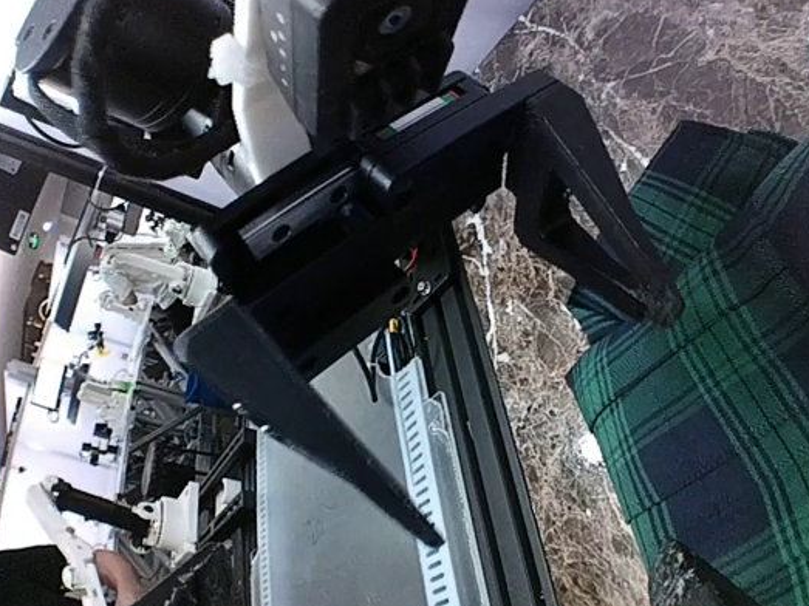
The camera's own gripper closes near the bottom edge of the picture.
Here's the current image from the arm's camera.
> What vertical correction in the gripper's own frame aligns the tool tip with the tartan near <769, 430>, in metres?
down: 0.033 metres
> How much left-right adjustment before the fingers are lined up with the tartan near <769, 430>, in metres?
right: 0.129 metres
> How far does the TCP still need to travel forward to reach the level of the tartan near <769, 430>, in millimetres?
79 millimetres
